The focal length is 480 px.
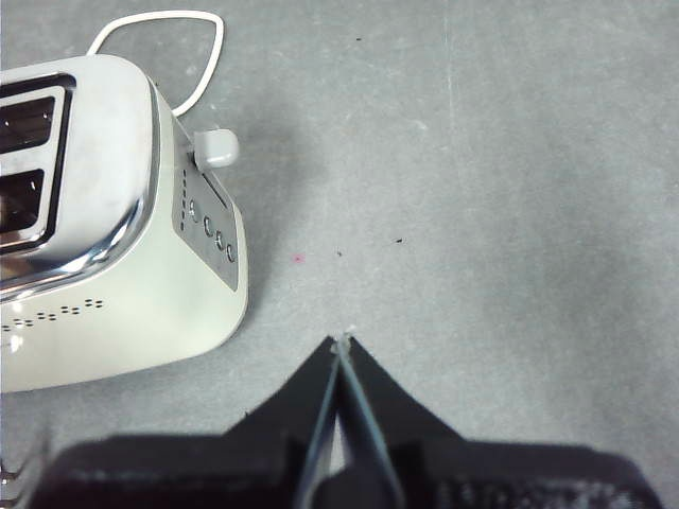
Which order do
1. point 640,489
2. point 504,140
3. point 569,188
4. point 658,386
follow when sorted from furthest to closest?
point 504,140 > point 569,188 > point 658,386 > point 640,489

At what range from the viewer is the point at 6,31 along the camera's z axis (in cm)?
59.9

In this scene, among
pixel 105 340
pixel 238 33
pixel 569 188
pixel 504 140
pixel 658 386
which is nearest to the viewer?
pixel 105 340

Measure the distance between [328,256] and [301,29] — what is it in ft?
0.919

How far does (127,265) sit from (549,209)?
326 millimetres

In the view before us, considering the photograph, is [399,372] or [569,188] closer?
[399,372]

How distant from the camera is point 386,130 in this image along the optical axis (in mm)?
459

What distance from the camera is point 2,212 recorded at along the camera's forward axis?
266 millimetres

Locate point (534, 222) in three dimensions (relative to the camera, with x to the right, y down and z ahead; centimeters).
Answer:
(15.5, -2.6, 40.0)

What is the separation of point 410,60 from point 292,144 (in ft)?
0.495

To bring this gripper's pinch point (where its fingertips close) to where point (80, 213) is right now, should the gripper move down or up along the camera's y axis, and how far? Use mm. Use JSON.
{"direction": "up", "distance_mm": 46}

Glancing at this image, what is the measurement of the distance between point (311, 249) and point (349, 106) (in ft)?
0.523

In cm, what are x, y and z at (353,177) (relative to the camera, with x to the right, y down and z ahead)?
(0.6, -7.0, 44.3)

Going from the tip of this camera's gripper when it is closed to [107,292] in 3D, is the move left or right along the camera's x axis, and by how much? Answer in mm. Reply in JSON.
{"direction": "left", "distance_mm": 124}

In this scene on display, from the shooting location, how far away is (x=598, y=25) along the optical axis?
47.8cm

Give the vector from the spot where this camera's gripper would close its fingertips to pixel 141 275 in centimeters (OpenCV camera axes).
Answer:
(-10.9, -1.4, 12.1)

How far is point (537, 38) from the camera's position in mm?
481

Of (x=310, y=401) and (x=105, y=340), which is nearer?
(x=310, y=401)

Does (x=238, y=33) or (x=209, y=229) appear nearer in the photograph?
(x=209, y=229)

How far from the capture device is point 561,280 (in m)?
0.377

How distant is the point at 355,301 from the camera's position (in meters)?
0.392

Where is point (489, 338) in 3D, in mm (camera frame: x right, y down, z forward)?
(108, 66, 366)

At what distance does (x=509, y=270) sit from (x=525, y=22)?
277 millimetres

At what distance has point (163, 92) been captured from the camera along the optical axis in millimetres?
518

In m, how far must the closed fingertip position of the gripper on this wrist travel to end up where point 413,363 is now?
0.244

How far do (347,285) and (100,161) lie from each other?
20.9 centimetres

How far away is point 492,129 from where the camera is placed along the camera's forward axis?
44.4 cm
